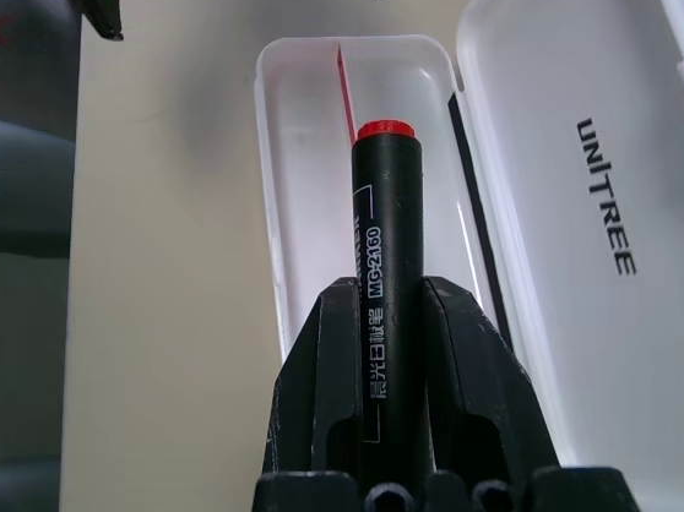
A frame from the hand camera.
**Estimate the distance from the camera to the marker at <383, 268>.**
11.5 centimeters

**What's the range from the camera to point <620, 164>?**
14.7 centimeters

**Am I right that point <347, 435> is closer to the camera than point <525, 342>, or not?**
yes

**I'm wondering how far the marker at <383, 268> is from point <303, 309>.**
7.9 centimeters

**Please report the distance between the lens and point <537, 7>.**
17.8 centimeters

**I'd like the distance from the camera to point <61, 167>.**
37.4 centimeters

